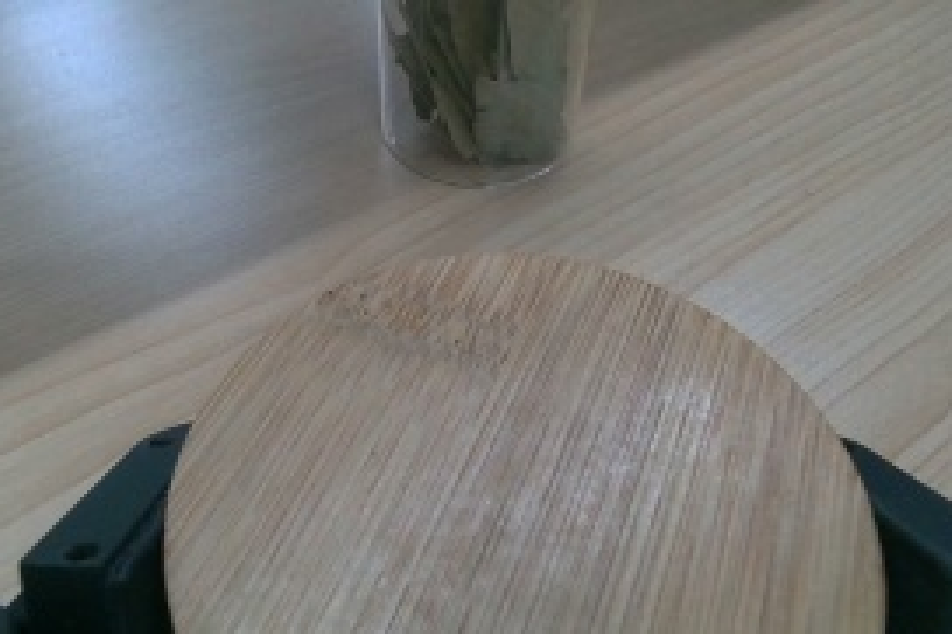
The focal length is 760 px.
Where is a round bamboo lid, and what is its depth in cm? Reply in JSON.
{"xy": [526, 579], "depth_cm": 5.9}
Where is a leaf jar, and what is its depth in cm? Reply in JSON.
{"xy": [481, 57], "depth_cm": 20.8}
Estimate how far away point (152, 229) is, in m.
0.228
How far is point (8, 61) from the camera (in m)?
0.286
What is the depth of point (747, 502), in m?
0.064
